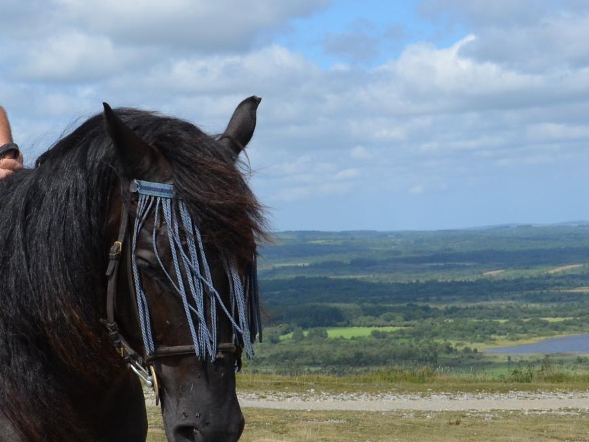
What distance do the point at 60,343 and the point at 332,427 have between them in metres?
16.1

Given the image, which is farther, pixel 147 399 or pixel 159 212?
pixel 147 399

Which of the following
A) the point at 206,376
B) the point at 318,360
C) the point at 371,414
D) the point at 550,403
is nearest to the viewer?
the point at 206,376

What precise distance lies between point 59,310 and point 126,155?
65 centimetres

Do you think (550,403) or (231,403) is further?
(550,403)

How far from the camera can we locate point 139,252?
338cm

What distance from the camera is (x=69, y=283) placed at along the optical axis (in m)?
3.64

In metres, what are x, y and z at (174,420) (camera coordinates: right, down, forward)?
(-0.37, 0.62, 3.21)

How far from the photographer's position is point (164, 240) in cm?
335

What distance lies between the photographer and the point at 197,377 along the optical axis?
324 cm

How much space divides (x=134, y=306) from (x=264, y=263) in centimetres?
179

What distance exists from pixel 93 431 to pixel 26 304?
0.54 metres

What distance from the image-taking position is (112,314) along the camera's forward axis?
345cm

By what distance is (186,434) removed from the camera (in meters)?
3.21

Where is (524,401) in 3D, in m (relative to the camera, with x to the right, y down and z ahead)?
(6.46, 5.11, 30.24)

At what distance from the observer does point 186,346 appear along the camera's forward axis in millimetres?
3254

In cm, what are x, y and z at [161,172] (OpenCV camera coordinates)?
(-44, -16, 347)

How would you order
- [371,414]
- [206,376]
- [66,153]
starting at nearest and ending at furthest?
[206,376], [66,153], [371,414]

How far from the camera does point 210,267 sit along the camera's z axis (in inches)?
131

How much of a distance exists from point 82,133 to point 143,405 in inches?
45.8

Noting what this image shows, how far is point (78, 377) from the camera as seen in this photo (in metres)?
3.80

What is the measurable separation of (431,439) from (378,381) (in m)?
17.6

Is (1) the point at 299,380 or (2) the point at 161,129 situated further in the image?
(1) the point at 299,380
